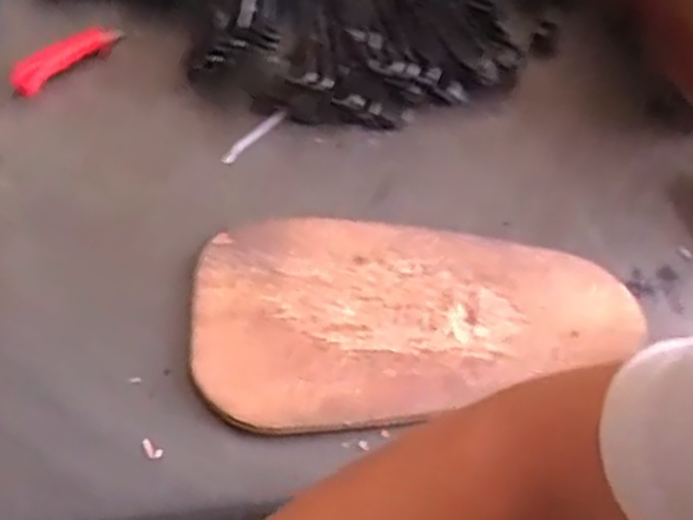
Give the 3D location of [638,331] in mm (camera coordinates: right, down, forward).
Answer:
(230, 56, 700)

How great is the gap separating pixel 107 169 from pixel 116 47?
0.601 ft

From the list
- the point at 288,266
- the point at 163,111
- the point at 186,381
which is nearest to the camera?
the point at 186,381

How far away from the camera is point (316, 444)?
609 millimetres

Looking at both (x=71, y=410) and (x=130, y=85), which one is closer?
(x=71, y=410)

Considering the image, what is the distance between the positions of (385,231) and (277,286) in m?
0.11

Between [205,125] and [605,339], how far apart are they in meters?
0.42

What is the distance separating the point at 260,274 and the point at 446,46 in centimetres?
34.9

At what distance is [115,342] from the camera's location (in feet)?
2.12

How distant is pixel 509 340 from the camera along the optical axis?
0.68 metres

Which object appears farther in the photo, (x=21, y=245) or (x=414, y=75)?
(x=414, y=75)

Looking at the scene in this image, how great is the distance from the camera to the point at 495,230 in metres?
0.81

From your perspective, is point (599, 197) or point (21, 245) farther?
point (599, 197)

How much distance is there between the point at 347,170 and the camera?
83.2cm

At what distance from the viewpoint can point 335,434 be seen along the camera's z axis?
61.5 cm

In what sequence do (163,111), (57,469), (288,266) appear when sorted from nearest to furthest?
(57,469), (288,266), (163,111)

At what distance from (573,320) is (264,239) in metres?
0.26

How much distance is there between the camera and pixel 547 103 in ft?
2.97

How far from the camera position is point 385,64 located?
0.84 metres

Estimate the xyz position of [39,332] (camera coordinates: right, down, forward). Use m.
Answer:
(-0.229, 0.054, 0.639)

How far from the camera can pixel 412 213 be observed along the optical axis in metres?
0.82

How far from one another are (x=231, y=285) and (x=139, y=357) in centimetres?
9.8

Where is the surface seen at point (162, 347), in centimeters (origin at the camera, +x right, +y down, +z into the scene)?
(-13.9, 6.6, 65.0)
